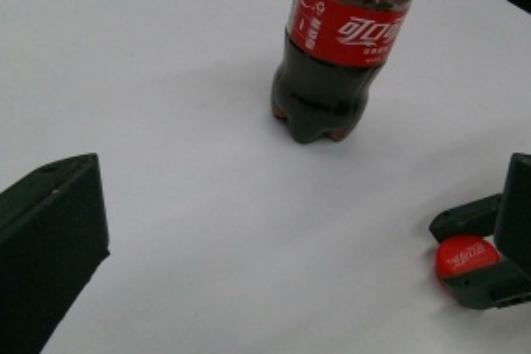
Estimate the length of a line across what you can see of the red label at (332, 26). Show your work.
Physical span ≈ 5.6 cm
Edge pixels: (291, 16), (392, 42)
Span in pixels = √((392 - 291)² + (42 - 16)²) = 104 px
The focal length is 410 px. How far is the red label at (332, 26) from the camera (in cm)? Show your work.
Distance from the camera = focal length × physical span / span in pixels = 410 × 5.6 / 104 = 22.1 cm
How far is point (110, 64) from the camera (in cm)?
28.6
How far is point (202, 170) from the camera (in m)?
0.237
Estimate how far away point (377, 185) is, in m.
0.255
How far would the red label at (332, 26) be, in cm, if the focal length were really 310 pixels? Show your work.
Distance from the camera = focal length × physical span / span in pixels = 310 × 5.6 / 104 = 16.7 cm
